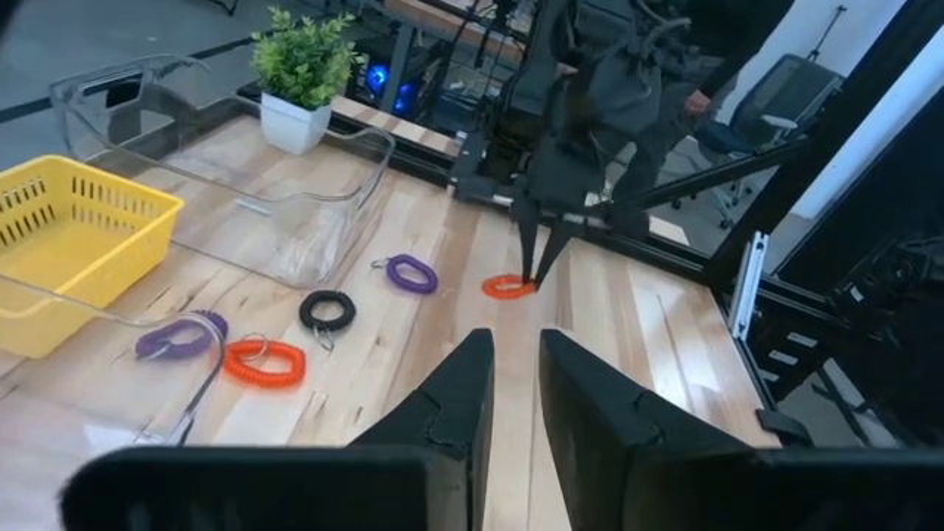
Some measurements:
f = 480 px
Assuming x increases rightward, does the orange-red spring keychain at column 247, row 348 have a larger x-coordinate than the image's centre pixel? no
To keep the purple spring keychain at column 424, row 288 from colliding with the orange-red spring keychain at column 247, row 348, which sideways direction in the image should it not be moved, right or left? left
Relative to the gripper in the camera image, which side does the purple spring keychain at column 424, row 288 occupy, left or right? left
